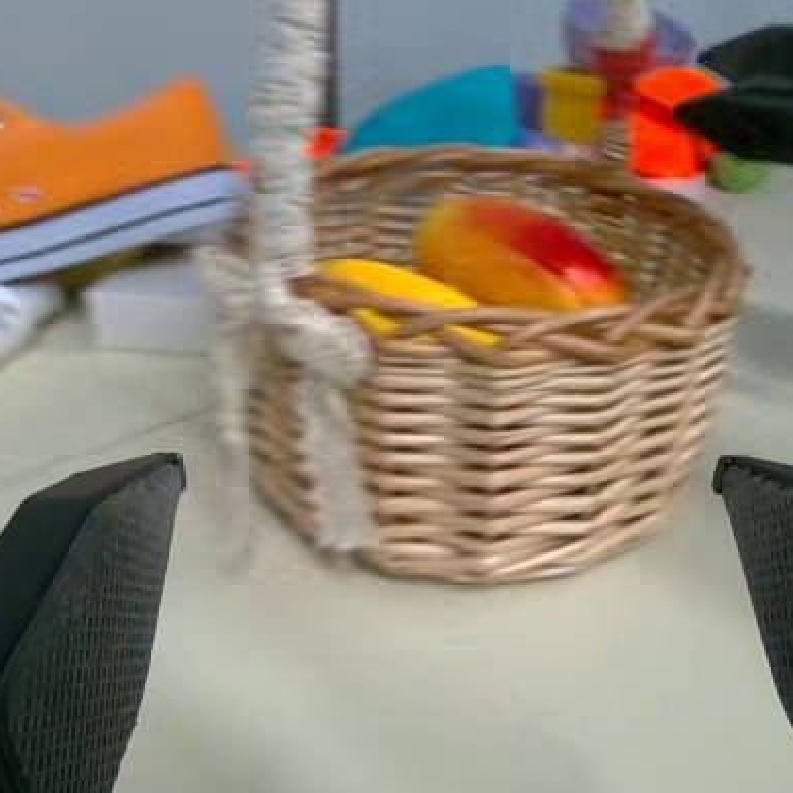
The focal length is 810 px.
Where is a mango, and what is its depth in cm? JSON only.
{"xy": [498, 249], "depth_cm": 30.3}
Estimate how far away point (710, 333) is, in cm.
25.7
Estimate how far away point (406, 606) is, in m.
0.269
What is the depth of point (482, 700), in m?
0.235
